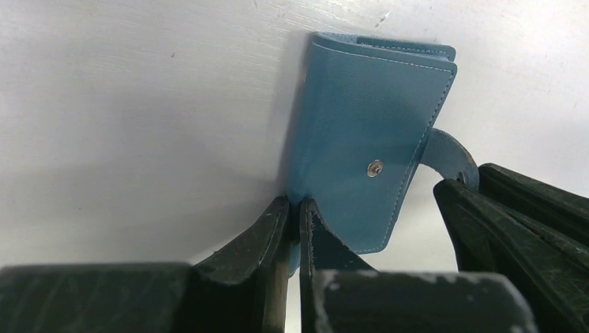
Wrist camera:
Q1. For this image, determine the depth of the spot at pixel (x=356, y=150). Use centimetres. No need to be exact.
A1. About 15 cm.

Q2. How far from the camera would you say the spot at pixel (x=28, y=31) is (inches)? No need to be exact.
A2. About 3 in.

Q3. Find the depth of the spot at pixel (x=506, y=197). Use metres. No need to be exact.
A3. About 0.14 m.

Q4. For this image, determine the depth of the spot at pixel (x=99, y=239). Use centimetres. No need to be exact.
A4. About 12 cm.

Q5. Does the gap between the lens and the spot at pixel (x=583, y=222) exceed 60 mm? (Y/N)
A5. Y.

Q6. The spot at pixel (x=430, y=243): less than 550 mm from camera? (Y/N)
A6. Y.

